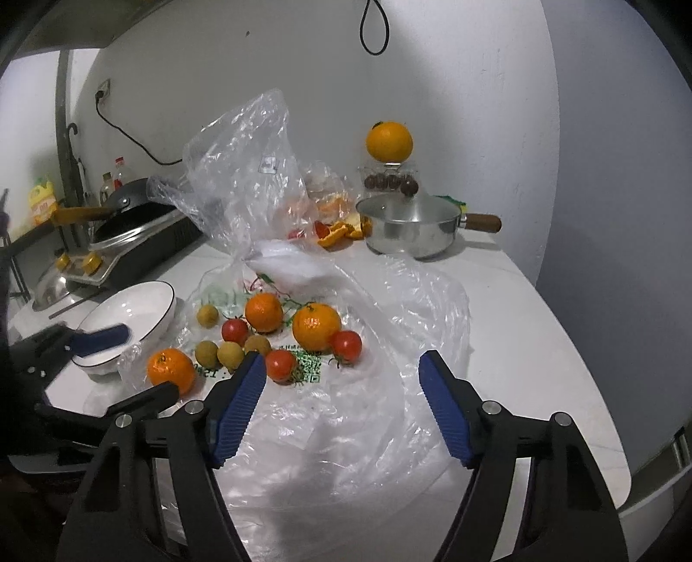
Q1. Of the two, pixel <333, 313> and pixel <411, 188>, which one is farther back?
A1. pixel <411, 188>

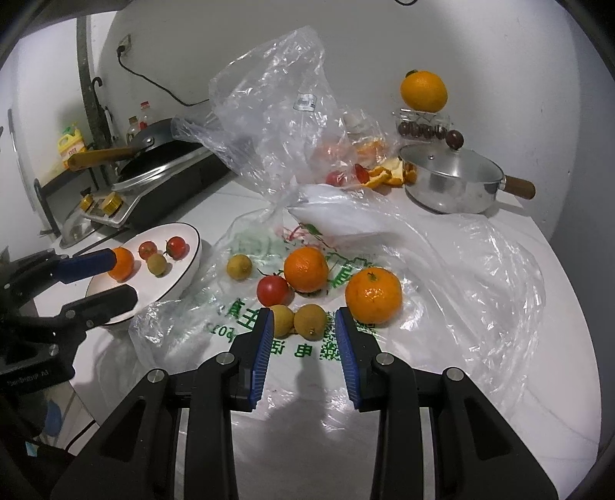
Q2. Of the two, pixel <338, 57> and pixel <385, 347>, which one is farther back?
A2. pixel <338, 57>

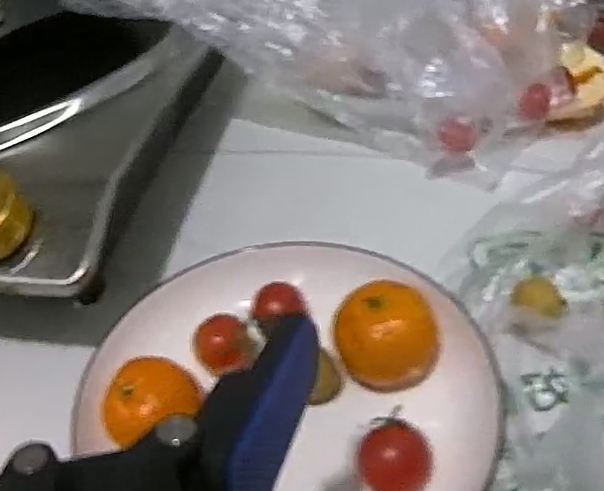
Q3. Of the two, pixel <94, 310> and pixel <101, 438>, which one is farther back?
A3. pixel <94, 310>

